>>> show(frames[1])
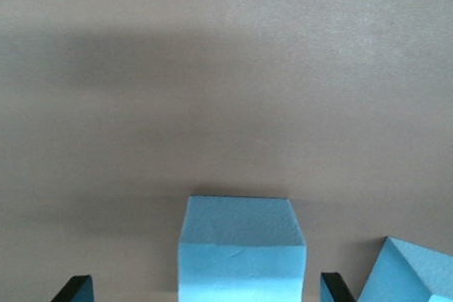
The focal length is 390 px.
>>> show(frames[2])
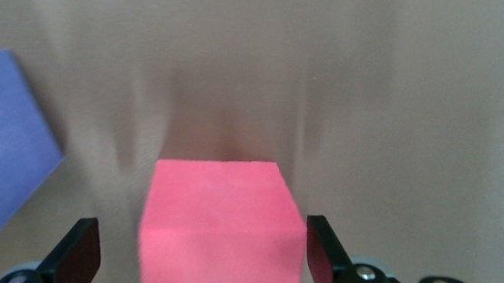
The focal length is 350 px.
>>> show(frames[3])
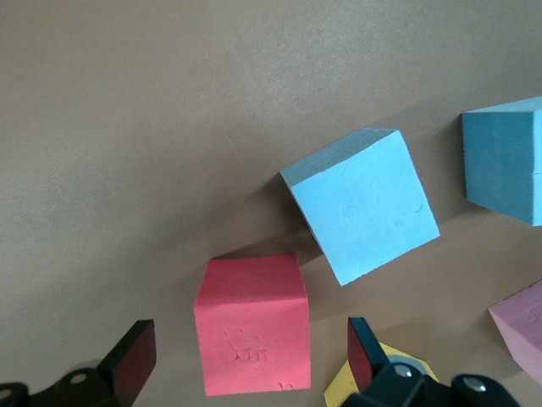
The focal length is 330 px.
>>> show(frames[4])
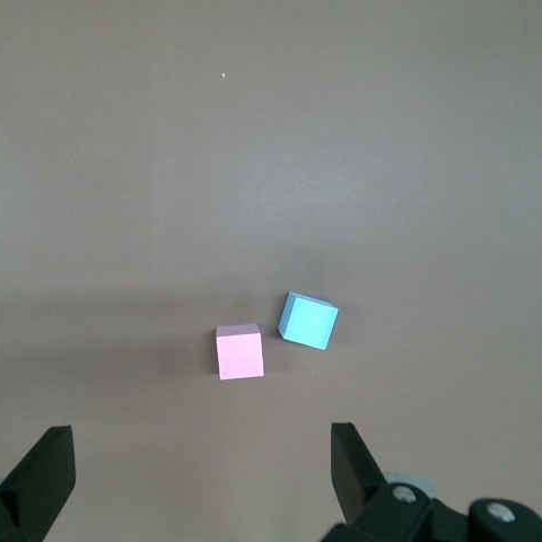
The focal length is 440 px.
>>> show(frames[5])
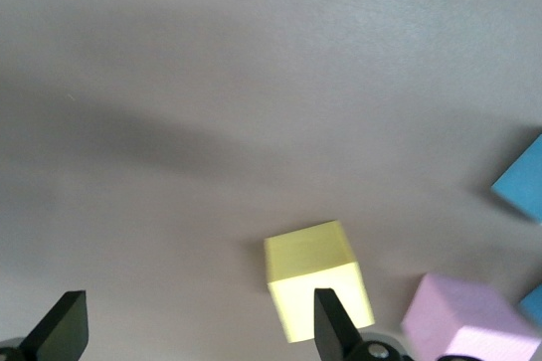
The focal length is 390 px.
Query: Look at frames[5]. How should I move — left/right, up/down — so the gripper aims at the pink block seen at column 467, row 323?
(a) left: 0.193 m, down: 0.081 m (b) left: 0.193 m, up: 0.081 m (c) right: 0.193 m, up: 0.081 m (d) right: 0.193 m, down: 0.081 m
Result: d
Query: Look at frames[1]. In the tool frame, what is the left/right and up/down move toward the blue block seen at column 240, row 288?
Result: right: 0.015 m, down: 0.011 m
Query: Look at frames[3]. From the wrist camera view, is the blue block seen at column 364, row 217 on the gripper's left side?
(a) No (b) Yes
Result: a
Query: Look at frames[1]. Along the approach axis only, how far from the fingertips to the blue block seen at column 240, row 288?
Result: 0.015 m
